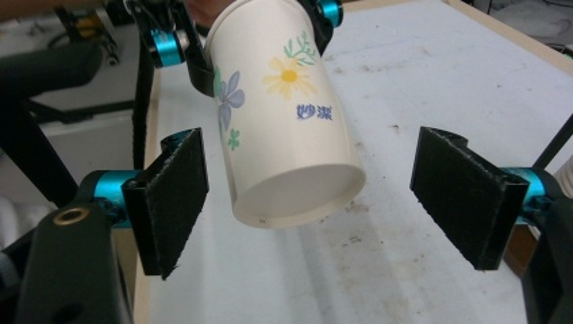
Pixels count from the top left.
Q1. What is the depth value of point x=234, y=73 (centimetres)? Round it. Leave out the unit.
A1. 12

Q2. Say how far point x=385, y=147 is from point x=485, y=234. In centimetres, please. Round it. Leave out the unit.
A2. 24

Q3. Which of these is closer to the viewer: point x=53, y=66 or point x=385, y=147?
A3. point x=385, y=147

